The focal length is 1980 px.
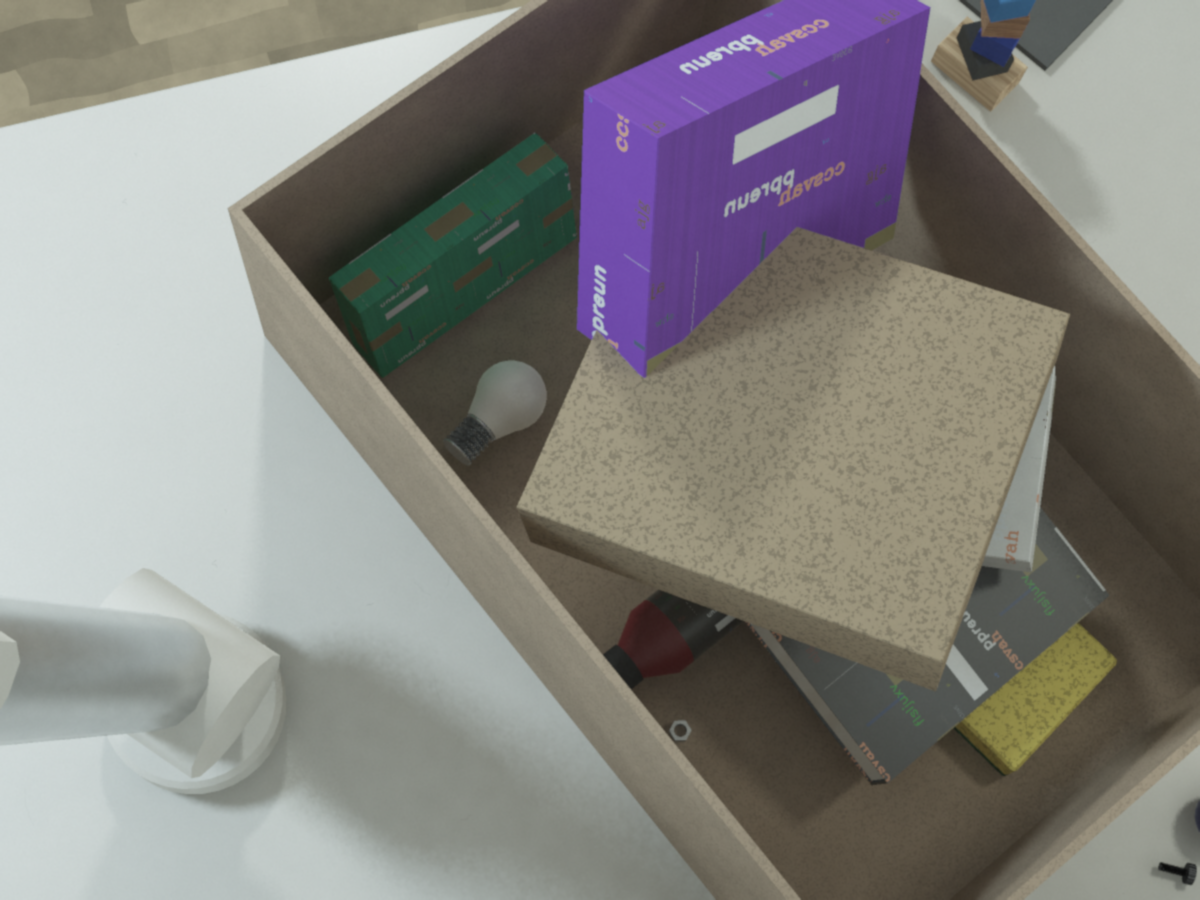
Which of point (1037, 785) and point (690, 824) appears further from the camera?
point (1037, 785)

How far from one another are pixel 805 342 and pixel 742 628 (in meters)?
0.261

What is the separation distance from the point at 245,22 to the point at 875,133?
1.372m

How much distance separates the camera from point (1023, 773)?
1.329 meters

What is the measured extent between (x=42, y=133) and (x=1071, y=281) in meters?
0.732

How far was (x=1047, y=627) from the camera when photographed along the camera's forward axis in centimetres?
129.5

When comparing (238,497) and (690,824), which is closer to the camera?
(690,824)

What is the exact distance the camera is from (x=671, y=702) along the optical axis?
1.329m

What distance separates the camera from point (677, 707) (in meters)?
1.328

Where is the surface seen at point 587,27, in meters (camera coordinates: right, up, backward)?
(-0.008, 0.281, -1.314)

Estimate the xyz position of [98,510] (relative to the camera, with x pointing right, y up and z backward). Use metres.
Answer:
(-0.342, -0.041, -1.346)

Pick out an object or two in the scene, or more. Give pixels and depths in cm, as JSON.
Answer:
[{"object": "bulb", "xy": [498, 408], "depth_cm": 133.8}, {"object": "bolt", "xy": [1184, 872], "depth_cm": 131.0}]

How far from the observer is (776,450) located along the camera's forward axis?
1.141 meters

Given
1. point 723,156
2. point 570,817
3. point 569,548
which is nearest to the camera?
point 723,156

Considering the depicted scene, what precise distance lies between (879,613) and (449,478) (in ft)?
0.842

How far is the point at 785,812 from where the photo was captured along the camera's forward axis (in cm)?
131.2

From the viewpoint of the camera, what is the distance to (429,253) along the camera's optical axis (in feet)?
4.295

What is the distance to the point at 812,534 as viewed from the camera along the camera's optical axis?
112.1cm
